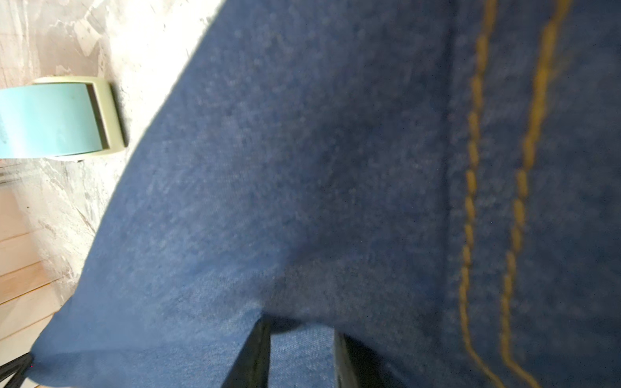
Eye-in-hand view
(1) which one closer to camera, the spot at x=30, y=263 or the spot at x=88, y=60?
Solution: The spot at x=88, y=60
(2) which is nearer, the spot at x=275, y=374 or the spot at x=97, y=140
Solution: The spot at x=275, y=374
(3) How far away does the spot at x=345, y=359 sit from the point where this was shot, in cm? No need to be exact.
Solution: 8 centimetres
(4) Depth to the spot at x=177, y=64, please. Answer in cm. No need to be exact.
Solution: 12 centimetres
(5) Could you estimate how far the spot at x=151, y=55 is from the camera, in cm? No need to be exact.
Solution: 12 centimetres
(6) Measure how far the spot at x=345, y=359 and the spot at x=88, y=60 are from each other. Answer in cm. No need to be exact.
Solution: 22 centimetres
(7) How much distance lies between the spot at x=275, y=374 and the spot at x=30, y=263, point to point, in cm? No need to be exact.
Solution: 83 centimetres
